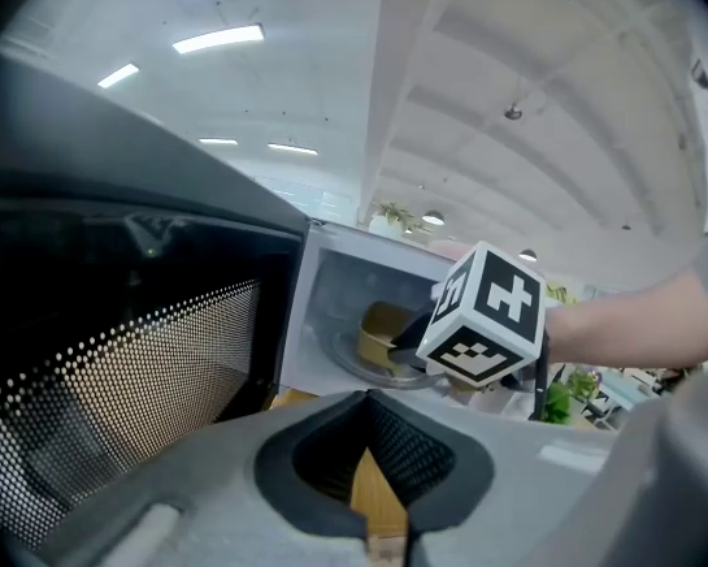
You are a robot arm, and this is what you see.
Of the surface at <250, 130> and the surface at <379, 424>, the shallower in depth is the surface at <379, 424>.
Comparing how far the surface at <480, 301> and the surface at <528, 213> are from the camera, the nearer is the surface at <480, 301>.
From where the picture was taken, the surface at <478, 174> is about 3413 mm away.
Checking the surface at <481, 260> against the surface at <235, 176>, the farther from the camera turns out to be the surface at <481, 260>.
